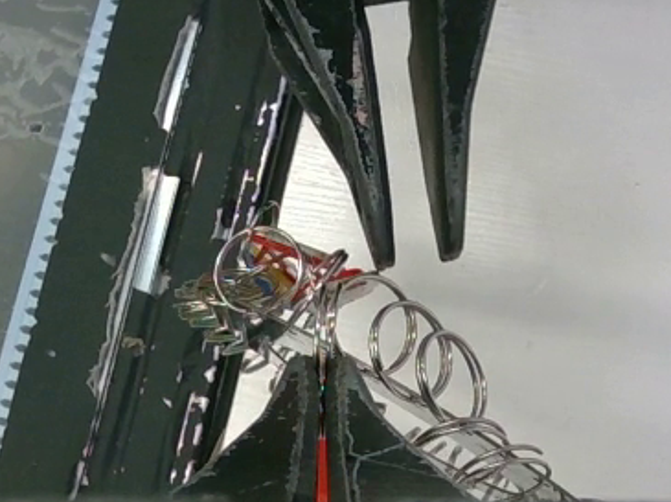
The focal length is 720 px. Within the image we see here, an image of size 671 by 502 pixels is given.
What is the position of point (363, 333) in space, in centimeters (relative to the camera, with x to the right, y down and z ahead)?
(1.5, 4.6, 39.2)

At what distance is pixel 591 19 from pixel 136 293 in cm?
30.4

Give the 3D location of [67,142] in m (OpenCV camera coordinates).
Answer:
(-0.161, -0.065, 0.434)

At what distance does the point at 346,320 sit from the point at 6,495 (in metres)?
0.216

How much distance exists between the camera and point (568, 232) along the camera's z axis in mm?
393

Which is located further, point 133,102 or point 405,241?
point 133,102

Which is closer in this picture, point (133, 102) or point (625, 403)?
point (625, 403)

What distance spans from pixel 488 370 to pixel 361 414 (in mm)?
289

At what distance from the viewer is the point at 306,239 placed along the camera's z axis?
1.342ft

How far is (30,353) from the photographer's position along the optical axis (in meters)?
0.410

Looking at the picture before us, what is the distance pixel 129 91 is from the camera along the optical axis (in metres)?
0.435

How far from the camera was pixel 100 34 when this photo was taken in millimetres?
445

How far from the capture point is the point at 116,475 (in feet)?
1.286

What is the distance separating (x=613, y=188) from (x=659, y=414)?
0.124 m

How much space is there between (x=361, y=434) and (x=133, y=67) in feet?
1.270

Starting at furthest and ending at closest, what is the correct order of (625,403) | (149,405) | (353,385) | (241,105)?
(241,105)
(149,405)
(625,403)
(353,385)

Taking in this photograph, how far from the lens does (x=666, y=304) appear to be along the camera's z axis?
1.247ft

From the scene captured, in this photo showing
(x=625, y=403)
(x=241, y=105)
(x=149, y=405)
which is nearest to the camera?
(x=625, y=403)

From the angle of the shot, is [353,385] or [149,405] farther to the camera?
[149,405]

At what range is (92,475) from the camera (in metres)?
0.393

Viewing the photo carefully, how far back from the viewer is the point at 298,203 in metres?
0.414

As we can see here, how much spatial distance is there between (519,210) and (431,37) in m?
0.248

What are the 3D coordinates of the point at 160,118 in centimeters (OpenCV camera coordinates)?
(-10.4, -7.8, 42.9)
